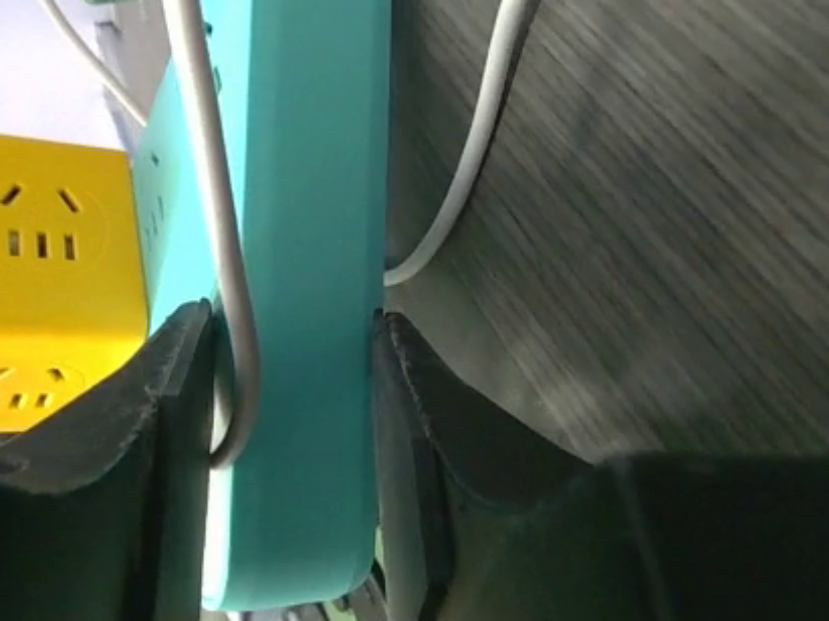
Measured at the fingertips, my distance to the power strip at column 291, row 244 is 0.02 m.
